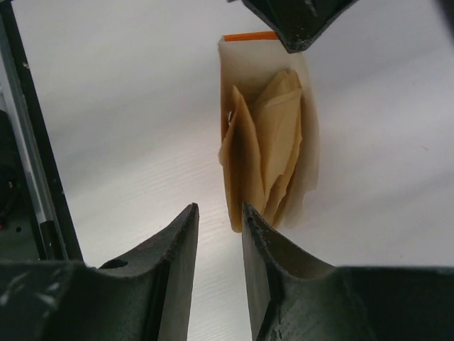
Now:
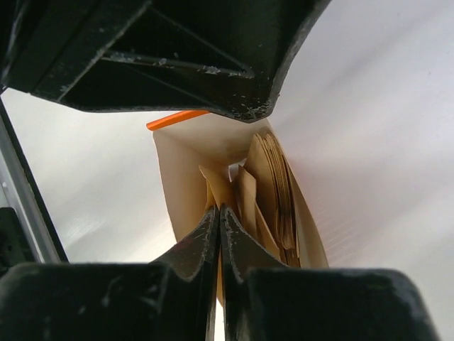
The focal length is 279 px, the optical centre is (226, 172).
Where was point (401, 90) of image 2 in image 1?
[364, 92]
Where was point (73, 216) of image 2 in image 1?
[70, 132]
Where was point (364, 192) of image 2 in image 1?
[324, 158]
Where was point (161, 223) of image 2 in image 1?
[157, 152]
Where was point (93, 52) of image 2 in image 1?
moved
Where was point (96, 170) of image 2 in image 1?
[103, 96]
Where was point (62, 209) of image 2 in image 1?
[60, 123]
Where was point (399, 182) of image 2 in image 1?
[349, 156]
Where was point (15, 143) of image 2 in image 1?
[19, 52]
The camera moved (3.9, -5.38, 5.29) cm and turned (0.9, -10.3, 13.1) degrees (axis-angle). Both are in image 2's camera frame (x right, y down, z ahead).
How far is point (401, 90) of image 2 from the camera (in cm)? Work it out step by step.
Match in image 1: (364, 92)
Lens distortion: small
With the camera's turn undone = (364, 92) rotated by (-0.9, 10.3, -13.1) degrees = (407, 50)
Shift in y = 50 - 90 = -40 px
Pixels from centre = 50 - 172 = -122 px
Depth = (focal length * move down - pixels from centre * move ahead) / shift = (279 * (-5.38) - (-122) * 5.29) / (-40) = (-1501.02 - (-645.38)) / (-40) = -855.64 / (-40) = 21.4 cm
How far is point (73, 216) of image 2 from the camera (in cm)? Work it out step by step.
Match in image 1: (70, 132)
Lens distortion: small
With the camera's turn undone = (70, 132) rotated by (-0.9, 10.3, -13.1) degrees = (126, 167)
Shift in x = 126 - 73 = 53 px
Pixels from centre = 126 - 226 = -100 px
Depth = (focal length * move right - pixels from centre * move ahead) / shift = (279 * 3.9 - (-100) * 5.29) / 53 = (1088.1 - (-529)) / 53 = 1617.1 / 53 = 30.5 cm
